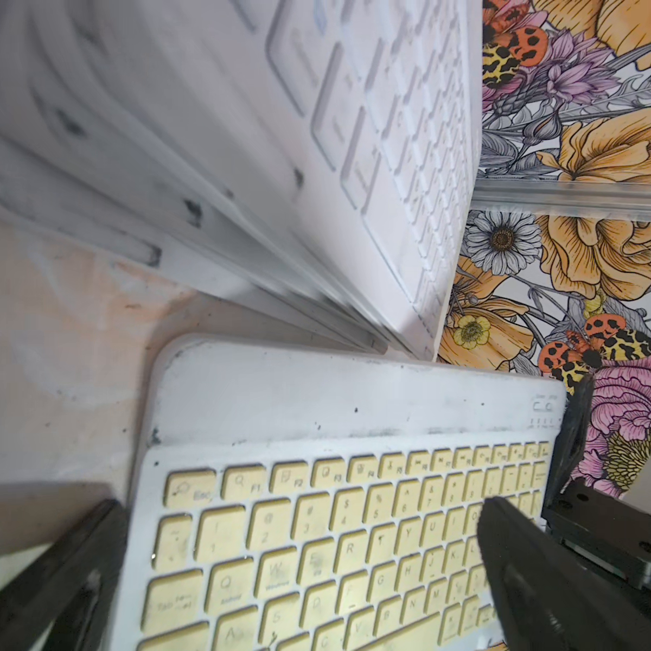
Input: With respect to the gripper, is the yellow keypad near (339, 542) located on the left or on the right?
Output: Right
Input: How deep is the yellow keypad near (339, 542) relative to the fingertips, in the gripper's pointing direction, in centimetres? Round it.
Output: 3 centimetres
